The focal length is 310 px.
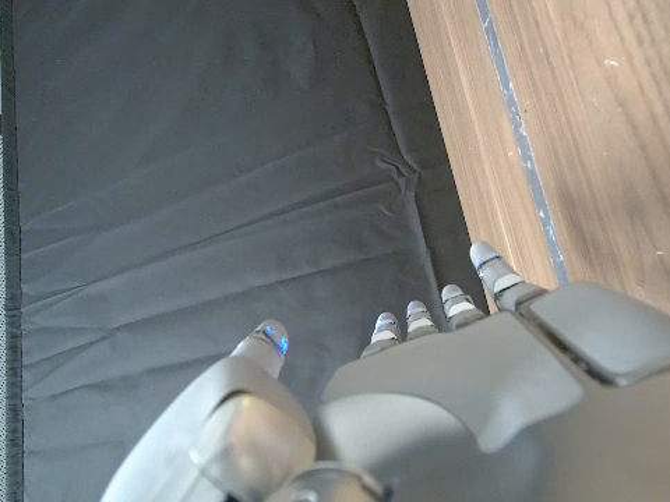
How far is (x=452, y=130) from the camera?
0.43 m

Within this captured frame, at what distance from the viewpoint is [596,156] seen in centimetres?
15.6

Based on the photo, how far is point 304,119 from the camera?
0.57 meters

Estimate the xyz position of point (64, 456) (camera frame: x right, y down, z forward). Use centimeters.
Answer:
(-45.1, 32.2, 57.8)

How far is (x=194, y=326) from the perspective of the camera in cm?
55.9

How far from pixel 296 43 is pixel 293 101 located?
0.345 ft

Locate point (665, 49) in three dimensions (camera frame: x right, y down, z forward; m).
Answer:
(0.128, -0.072, 0.107)

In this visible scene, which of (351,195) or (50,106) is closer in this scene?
(351,195)

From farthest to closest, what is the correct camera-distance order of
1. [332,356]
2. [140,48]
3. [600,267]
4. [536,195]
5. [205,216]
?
[140,48], [205,216], [332,356], [536,195], [600,267]

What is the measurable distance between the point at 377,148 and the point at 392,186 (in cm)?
6.7

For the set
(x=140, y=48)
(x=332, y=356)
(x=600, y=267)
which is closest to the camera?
(x=600, y=267)

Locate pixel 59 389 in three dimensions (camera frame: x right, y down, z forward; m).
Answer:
(-0.480, 0.227, 0.606)

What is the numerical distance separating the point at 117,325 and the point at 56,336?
12.8 centimetres

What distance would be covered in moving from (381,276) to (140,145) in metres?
0.52

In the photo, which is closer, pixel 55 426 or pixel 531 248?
pixel 531 248

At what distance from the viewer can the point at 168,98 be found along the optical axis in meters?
0.65

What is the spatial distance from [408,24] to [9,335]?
0.89 metres

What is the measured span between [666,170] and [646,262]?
0.143ft

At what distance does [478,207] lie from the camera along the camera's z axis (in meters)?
0.39

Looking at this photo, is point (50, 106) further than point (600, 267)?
Yes

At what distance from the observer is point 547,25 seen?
175 millimetres

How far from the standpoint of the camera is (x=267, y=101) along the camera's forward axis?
0.59m

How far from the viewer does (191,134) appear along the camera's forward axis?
0.62m
